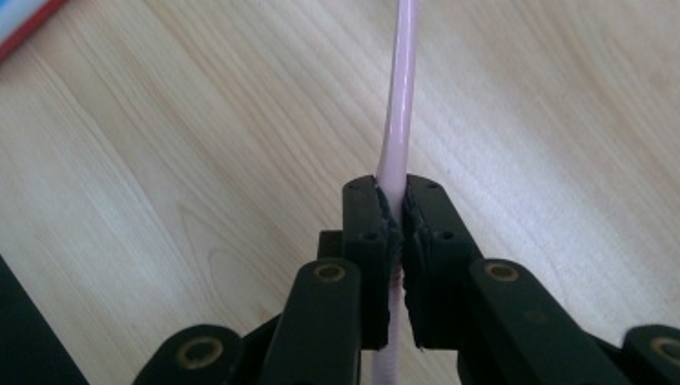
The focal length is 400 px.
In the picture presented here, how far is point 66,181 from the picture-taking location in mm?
231

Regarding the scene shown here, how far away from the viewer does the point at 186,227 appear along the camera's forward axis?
22.2 centimetres

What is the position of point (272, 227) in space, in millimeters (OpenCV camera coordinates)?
(-36, 19, 216)

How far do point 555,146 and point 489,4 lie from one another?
84 millimetres

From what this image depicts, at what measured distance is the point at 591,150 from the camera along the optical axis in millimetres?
199

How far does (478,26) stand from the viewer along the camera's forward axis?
0.682 feet

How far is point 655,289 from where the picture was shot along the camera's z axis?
0.19 metres

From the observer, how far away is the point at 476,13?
0.683 feet

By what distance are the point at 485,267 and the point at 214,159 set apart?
18.0 cm

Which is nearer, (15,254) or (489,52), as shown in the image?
(489,52)

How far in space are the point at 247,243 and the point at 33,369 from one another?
140 millimetres

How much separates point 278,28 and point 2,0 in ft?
0.47

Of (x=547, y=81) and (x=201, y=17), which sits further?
(x=201, y=17)

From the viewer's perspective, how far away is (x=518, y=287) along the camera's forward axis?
0.218 ft

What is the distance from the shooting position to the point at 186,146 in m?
0.22

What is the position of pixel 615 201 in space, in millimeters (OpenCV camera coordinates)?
(141, 5, 197)

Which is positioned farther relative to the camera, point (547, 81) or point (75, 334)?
point (75, 334)
